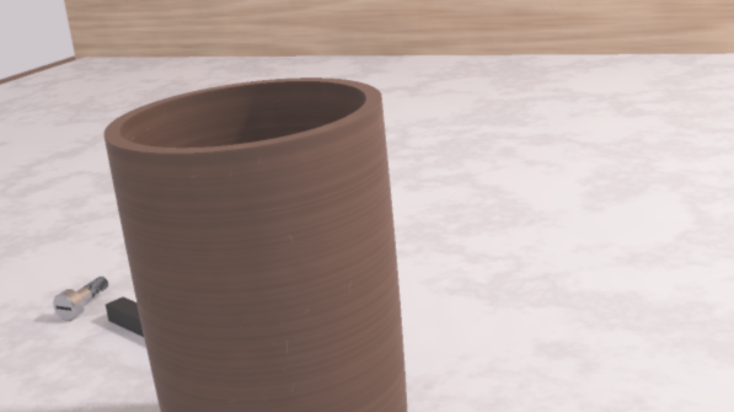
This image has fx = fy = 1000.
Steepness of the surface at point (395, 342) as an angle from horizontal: 89°
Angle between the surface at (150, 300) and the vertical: 1°
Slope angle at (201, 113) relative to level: 90°
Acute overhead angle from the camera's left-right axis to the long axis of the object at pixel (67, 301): 66°
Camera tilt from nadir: 70°
